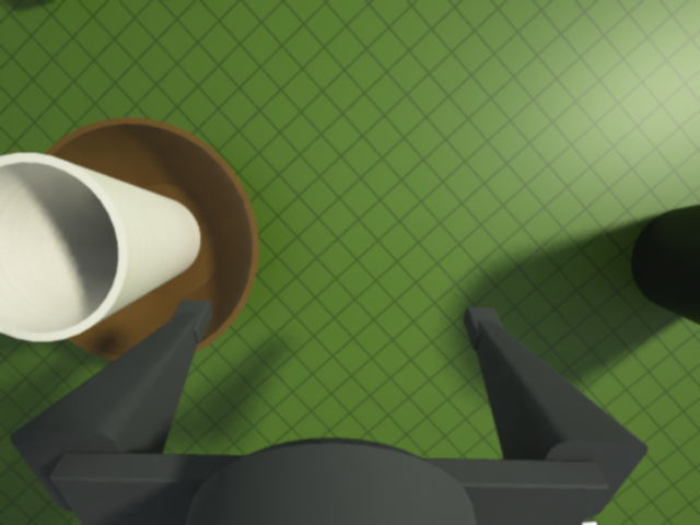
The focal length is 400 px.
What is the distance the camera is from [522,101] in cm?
22.2

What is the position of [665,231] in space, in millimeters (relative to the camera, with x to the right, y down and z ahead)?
(163, -16, 207)

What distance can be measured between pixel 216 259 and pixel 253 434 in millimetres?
109

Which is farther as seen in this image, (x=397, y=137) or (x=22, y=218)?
(x=397, y=137)

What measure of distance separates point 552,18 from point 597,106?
0.176ft

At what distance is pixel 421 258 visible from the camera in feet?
0.761

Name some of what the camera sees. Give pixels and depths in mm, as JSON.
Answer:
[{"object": "bowl", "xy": [203, 196], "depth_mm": 225}, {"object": "cup", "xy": [81, 245], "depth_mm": 195}]

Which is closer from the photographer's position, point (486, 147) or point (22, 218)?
point (22, 218)

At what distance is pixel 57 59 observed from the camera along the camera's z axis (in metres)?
0.224

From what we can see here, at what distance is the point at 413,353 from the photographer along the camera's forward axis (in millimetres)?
238

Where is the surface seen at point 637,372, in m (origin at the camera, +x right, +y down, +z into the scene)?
(0.169, 0.065, 0.237)

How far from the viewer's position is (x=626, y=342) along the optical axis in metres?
0.235

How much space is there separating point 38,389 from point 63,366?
0.073 feet

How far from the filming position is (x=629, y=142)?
22.3 centimetres

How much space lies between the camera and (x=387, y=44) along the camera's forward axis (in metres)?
0.220

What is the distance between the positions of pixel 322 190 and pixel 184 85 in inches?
3.79

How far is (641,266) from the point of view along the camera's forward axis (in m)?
0.220

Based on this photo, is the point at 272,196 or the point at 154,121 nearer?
the point at 154,121
